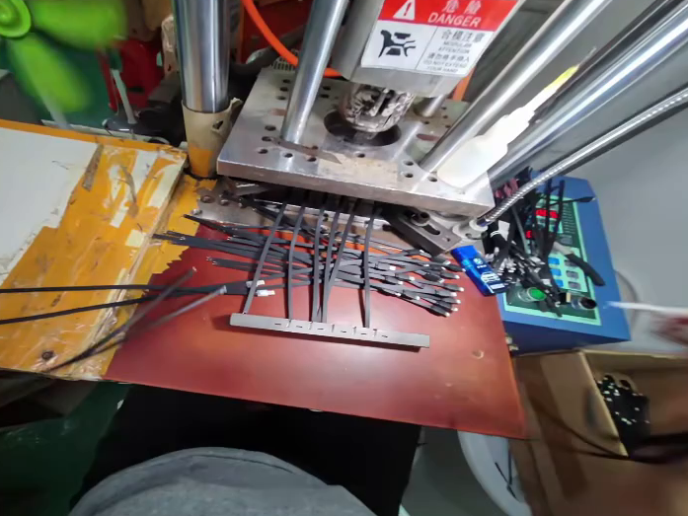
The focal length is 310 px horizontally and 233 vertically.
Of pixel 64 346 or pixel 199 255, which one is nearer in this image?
pixel 64 346

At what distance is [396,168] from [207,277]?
250 millimetres

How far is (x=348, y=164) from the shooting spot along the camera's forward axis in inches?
13.52

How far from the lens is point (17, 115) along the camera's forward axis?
1039 mm

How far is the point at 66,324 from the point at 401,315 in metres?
0.362

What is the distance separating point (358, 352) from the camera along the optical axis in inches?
13.25

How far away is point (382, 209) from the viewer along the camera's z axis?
459mm

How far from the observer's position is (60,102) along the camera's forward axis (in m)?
0.636

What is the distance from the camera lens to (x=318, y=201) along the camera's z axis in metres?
0.407

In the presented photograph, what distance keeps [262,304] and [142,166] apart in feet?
0.974

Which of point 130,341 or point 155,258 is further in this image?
point 155,258

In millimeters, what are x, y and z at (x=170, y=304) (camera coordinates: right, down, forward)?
(-177, 62, 284)

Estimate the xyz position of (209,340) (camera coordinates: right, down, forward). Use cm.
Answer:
(-13.4, 11.1, 28.2)

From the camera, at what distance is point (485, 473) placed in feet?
2.140

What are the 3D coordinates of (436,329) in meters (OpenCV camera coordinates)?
(0.102, 0.111, 0.387)

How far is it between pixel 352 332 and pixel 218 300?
0.487 ft

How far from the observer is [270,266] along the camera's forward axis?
1.175 ft

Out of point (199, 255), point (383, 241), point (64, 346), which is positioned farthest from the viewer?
point (383, 241)

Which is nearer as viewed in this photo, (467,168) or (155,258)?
(155,258)

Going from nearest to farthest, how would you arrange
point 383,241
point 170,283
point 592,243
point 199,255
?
point 170,283 < point 199,255 < point 383,241 < point 592,243

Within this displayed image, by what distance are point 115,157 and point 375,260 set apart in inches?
15.35

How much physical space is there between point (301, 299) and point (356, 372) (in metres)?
0.115

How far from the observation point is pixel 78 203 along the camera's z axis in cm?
31.8
